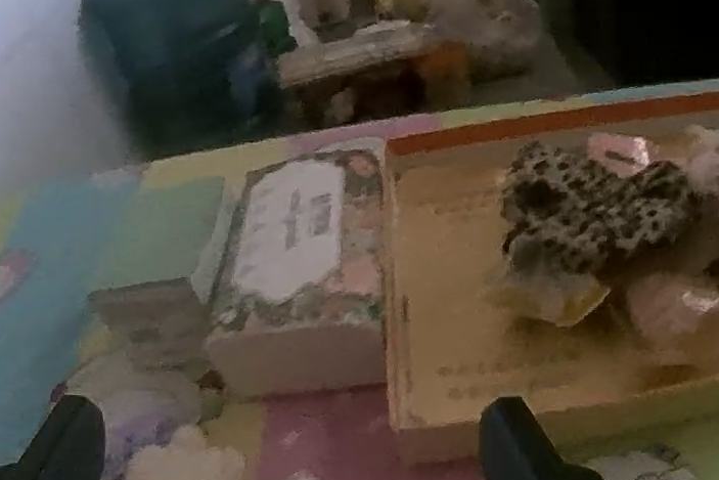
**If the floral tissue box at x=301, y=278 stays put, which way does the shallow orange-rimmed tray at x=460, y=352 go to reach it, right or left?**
Left.

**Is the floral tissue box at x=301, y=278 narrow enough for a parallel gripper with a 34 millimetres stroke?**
No.

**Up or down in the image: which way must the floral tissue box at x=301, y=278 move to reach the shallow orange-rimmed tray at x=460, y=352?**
Down.

